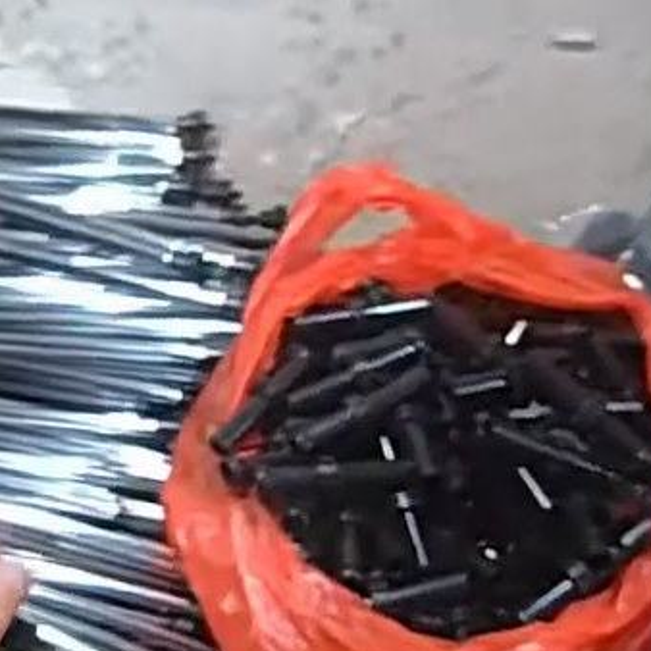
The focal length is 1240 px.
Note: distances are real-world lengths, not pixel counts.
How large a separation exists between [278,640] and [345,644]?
0.031 metres

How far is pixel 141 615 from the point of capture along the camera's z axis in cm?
64.1

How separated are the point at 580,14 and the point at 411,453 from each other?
33.2cm

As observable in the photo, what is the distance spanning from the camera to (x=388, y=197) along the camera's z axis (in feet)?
2.160

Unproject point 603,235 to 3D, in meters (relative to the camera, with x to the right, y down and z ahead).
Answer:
(0.172, -0.055, 0.784)

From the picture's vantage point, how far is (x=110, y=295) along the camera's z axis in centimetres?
74.6

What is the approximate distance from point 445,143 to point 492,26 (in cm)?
8.1

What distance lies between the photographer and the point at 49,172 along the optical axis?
0.837 m

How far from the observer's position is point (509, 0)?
2.525ft

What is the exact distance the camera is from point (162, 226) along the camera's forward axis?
2.632ft

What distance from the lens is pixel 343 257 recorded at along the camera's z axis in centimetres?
67.3

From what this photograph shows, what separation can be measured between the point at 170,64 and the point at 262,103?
0.211 feet

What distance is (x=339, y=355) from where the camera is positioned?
1.994 feet

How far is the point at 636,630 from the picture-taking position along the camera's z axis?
1.742ft

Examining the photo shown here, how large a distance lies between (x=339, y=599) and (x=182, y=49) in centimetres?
40.4

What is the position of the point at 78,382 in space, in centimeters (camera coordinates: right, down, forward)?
(-15.1, 3.5, 74.4)

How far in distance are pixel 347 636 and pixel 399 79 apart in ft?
1.274

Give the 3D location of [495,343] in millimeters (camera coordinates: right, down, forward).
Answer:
(81, 9, 599)
